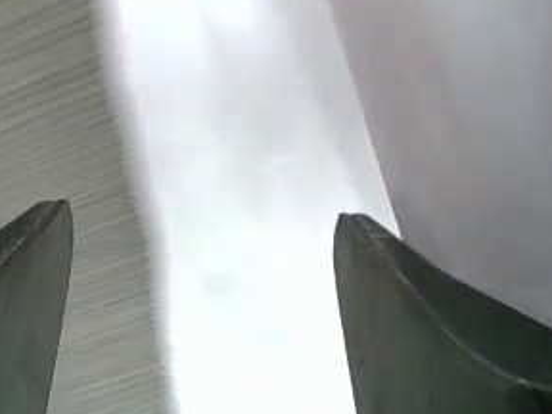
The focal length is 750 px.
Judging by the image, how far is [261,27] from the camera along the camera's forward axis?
0.19m

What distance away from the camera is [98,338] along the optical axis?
25.1cm

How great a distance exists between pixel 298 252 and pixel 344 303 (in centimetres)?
5.8

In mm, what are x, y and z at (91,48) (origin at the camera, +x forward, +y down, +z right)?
(233, -50, -59)

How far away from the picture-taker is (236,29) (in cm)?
19.3

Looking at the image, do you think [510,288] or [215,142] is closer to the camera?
[215,142]

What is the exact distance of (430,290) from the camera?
4.14 inches

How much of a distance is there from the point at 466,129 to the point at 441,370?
0.14 metres

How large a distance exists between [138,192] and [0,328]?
13.2 centimetres

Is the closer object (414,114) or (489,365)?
(489,365)

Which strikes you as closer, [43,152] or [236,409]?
[236,409]

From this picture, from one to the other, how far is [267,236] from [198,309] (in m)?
0.03

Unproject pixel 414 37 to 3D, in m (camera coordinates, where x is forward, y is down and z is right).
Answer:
(0.207, -0.047, 0.038)

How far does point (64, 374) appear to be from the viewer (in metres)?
0.25

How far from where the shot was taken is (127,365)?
25.3 cm

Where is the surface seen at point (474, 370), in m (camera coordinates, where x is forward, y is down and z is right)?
(0.077, 0.016, 0.019)

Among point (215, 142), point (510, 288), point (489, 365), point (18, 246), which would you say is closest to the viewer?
point (489, 365)

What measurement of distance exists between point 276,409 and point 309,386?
1.2 centimetres

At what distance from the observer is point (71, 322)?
0.823 feet

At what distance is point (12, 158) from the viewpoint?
0.24m

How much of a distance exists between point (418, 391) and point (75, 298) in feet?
0.58

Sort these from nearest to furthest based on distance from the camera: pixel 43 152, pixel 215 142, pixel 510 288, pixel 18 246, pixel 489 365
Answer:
pixel 489 365 < pixel 18 246 < pixel 215 142 < pixel 510 288 < pixel 43 152

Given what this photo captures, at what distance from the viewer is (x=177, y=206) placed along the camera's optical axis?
0.662ft
